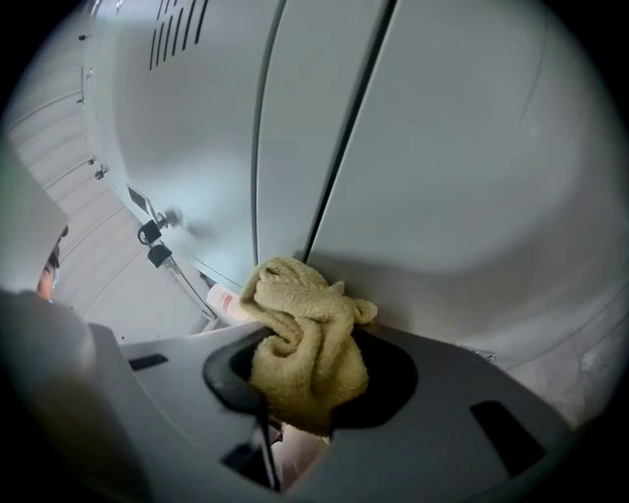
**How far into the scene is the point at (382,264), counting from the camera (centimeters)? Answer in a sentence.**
The depth is 6.1 cm.

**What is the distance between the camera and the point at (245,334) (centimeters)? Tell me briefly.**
About 7.2 cm.

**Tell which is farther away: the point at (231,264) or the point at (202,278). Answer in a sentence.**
The more distant is the point at (202,278).

